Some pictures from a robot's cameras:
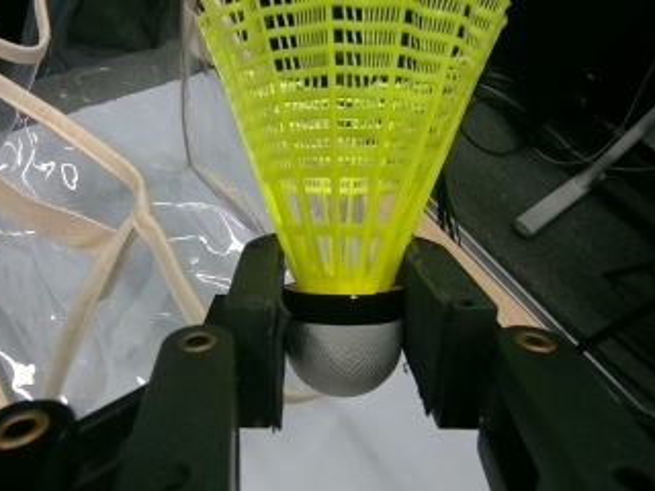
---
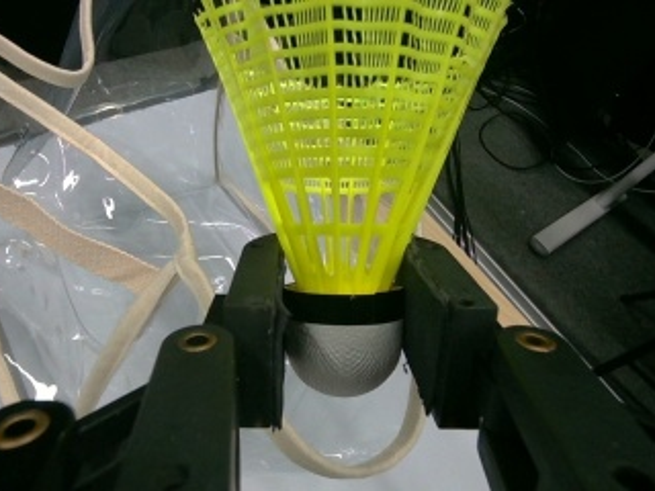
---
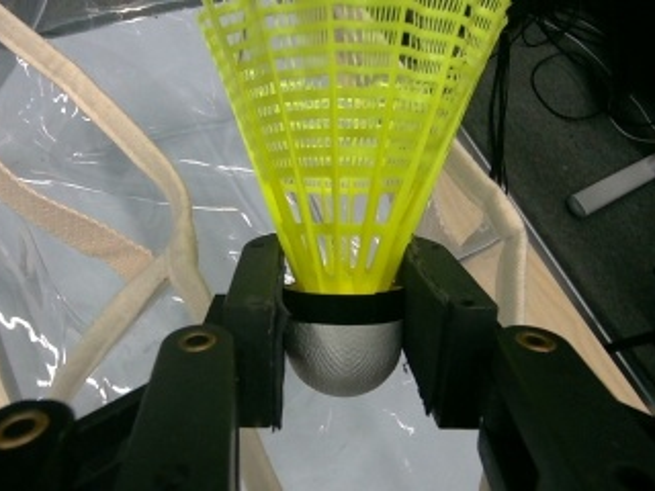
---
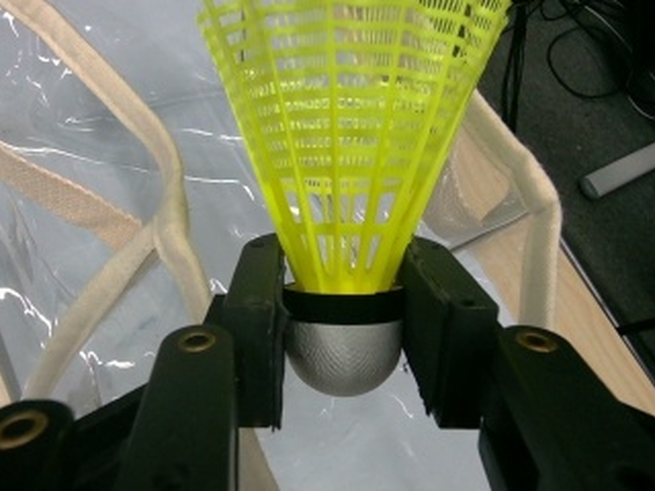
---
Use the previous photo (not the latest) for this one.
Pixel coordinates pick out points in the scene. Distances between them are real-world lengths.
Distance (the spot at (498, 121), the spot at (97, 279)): 130.2 cm
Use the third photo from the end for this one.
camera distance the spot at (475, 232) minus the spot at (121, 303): 101.4 cm
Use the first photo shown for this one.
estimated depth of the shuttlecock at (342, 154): 6.7 cm
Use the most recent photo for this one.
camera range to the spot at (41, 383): 16.3 cm
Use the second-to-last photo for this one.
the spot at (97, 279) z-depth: 29.0 cm
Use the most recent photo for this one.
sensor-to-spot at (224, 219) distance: 30.9 cm
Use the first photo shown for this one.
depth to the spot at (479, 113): 167.7 cm
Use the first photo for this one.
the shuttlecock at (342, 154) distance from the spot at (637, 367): 142.4 cm
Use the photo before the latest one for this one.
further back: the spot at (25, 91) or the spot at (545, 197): the spot at (545, 197)
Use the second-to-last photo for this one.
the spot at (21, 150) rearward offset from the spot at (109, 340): 15.5 cm
